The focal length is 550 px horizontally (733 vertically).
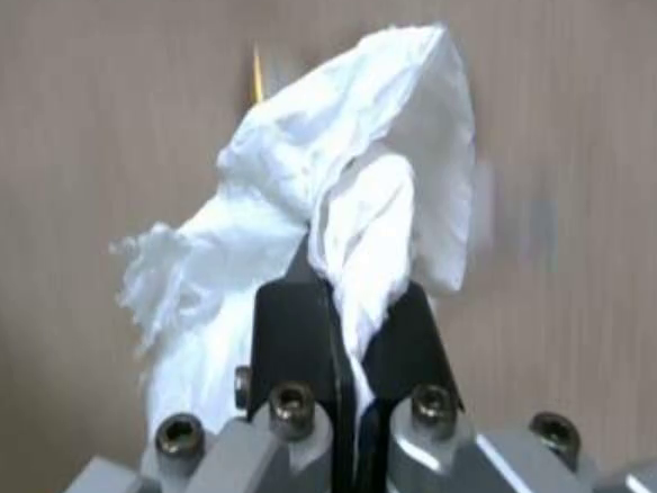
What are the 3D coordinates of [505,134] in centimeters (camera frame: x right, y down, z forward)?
(13.4, -6.4, 43.3)

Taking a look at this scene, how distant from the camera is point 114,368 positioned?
30.7cm

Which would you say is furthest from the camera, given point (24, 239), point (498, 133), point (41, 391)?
point (498, 133)

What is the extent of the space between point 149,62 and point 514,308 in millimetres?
347

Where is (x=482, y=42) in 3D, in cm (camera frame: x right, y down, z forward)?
(13.6, -13.7, 50.7)

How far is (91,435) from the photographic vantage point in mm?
288

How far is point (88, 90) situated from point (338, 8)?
0.789ft

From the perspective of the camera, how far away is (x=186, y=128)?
1.416 ft

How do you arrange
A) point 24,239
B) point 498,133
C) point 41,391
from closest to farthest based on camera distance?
point 41,391 → point 24,239 → point 498,133

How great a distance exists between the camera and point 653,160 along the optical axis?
0.422 meters

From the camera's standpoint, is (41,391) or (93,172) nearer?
(41,391)

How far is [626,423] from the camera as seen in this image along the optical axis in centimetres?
30.0

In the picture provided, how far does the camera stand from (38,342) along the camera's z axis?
1.035ft

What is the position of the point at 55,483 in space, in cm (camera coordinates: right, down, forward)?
(-14.4, 9.3, 27.2)

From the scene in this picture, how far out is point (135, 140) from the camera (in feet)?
1.390

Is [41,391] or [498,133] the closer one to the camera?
[41,391]

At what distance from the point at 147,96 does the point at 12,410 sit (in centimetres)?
23.5

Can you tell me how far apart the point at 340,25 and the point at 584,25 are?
0.740ft

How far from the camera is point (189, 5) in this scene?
545mm

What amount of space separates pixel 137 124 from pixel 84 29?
0.463 ft

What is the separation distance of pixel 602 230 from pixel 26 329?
37.8cm

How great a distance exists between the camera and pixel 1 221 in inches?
14.55
